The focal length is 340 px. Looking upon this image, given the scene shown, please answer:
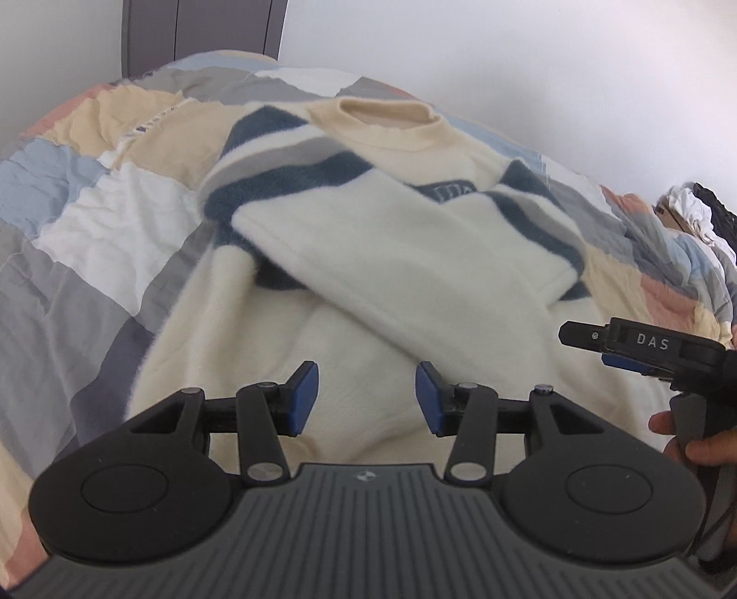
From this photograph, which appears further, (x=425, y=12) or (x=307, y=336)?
(x=425, y=12)

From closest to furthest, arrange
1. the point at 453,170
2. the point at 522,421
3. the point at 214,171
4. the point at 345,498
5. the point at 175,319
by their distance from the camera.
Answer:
1. the point at 345,498
2. the point at 522,421
3. the point at 175,319
4. the point at 214,171
5. the point at 453,170

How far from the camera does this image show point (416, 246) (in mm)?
260

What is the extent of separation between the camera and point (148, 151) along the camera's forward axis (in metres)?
0.35

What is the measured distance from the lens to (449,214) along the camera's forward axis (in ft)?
0.94

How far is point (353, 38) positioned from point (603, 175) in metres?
1.06

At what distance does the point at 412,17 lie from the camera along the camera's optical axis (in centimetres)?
90.6

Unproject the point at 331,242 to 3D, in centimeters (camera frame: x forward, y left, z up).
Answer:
(23.9, 3.0, 3.6)

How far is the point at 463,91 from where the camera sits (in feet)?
3.44

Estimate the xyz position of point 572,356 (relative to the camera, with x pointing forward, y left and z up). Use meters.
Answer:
(0.284, -0.185, -0.058)

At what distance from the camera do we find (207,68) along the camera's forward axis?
56.6 centimetres

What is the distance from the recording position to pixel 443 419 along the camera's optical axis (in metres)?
0.10

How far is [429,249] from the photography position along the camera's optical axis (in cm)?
26.1

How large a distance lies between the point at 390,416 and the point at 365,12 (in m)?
1.29

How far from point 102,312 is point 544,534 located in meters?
0.29

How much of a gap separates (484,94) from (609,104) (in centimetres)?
46.8

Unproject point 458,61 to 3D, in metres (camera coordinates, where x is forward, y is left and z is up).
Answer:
(0.980, -0.288, 0.799)

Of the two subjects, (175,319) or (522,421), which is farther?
(175,319)

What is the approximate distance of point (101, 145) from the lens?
0.34 m

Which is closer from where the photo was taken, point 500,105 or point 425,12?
point 425,12

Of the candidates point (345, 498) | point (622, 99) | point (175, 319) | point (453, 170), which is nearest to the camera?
point (345, 498)

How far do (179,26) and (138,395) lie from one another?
1.71 m

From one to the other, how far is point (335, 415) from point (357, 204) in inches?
6.39
